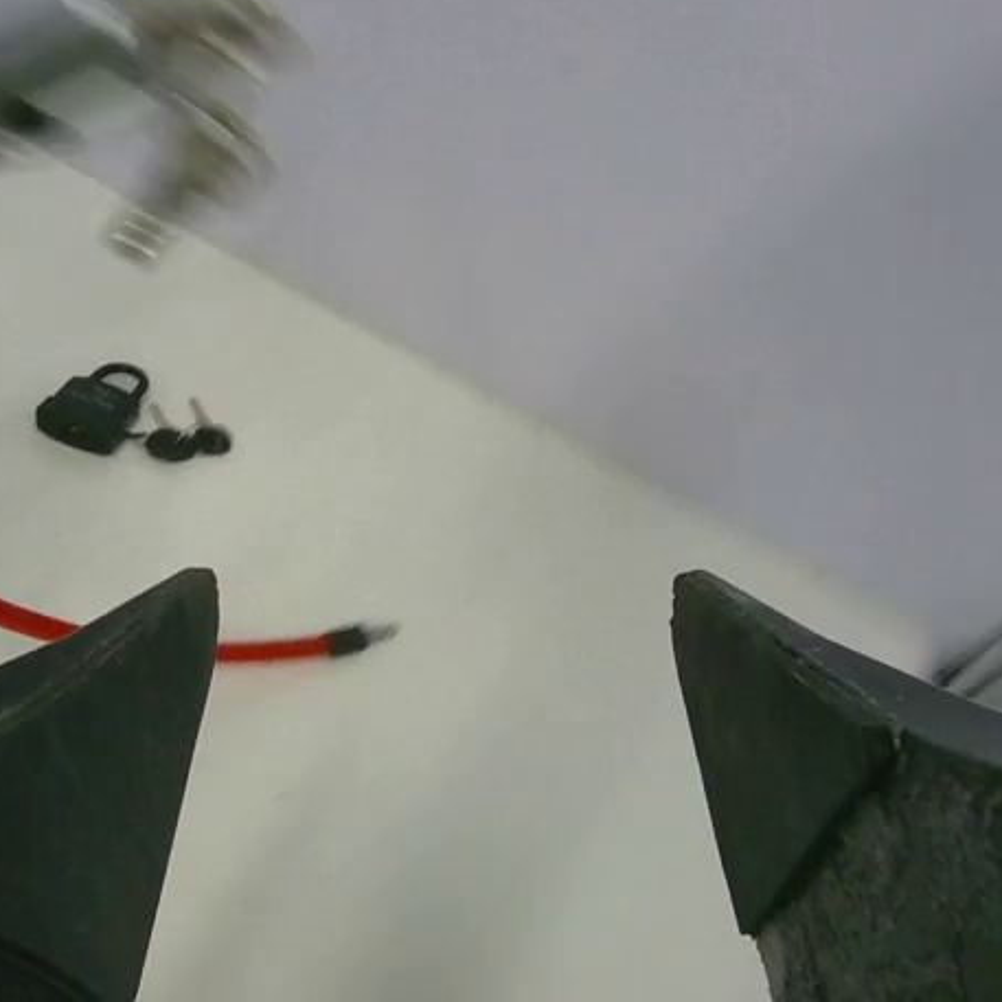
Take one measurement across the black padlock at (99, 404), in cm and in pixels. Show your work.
Physical size ≈ 5.9 cm
Edges: (62, 388), (135, 420)
Size in the image = √((135 − 62)² + (420 − 388)²) = 80 px
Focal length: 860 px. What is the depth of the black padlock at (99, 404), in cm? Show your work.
Depth = focal length × physical size ÷ size in the image = 860 × 5.9 ÷ 80 = 63.4 cm
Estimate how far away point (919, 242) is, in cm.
54.6
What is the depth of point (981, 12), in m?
0.467
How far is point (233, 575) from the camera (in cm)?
56.4
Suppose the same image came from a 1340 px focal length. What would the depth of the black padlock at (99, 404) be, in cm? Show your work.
Depth = focal length × physical size ÷ size in the image = 1340 × 5.9 ÷ 80 = 98.8 cm
